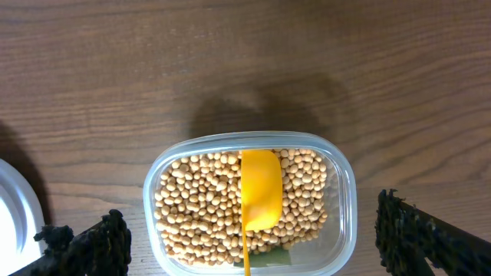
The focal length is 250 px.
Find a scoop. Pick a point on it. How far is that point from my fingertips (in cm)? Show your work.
Where the fingertips would meet: pixel (242, 228), depth ≈ 9.5 cm
Scoop: pixel (261, 195), depth ≈ 19.5 cm
Forward = object depth − fingertip depth = 19.5 − 9.5 = 10.0 cm
Right of the fingertips ≈ 1.5 cm
Down from the fingertips ≈ 1.1 cm
Total distance = √(forward² + right² + down²) = √(10.0² + 1.5² + 1.1²) = 10.2 cm
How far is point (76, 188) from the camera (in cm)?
27.1
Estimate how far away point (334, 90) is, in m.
0.244
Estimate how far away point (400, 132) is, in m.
0.248
